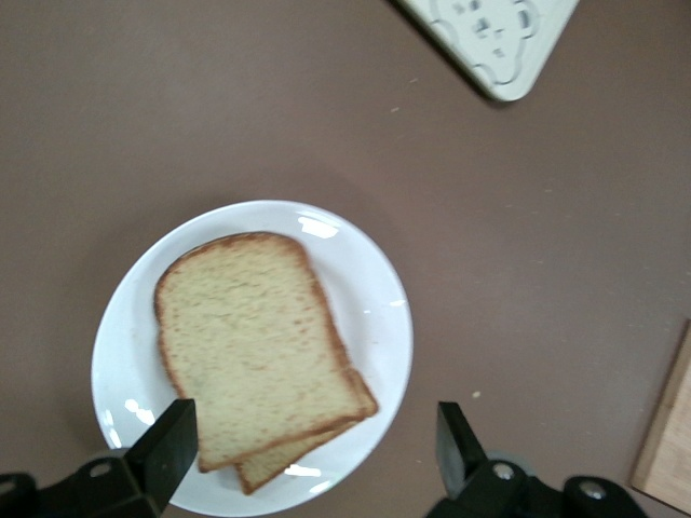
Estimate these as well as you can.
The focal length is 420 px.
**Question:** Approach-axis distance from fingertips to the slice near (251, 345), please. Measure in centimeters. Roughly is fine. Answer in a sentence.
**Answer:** Only counting the approach direction, the slice near (251, 345) is forward of the fingertip plane by 12 cm.

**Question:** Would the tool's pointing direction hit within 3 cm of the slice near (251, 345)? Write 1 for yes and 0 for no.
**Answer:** 0

